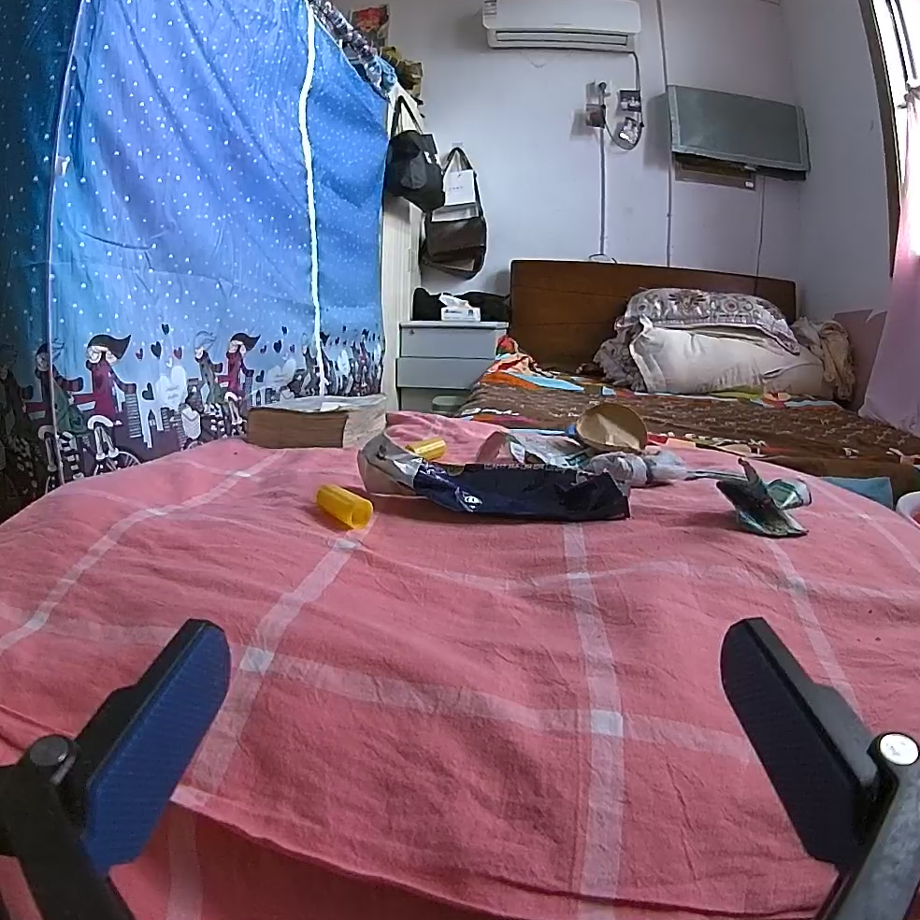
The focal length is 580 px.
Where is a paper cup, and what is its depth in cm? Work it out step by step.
Position in the image: (610, 429)
Edges: (575, 422), (646, 428)
Span in pixels = sqrt((646 - 575)**2 + (428 - 422)**2) = 71 px
True span ~ 5.3 cm
Depth = focal length * true span / span in pixels = 580 * 5.3 / 71 = 43.3 cm
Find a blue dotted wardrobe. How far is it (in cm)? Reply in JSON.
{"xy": [181, 177], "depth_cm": 79.8}
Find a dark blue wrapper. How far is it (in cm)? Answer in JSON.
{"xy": [526, 497], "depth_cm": 31.2}
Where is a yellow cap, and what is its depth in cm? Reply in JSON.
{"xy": [342, 507], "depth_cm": 28.3}
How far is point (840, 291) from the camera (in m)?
2.06
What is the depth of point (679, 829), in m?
0.12
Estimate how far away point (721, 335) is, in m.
2.06
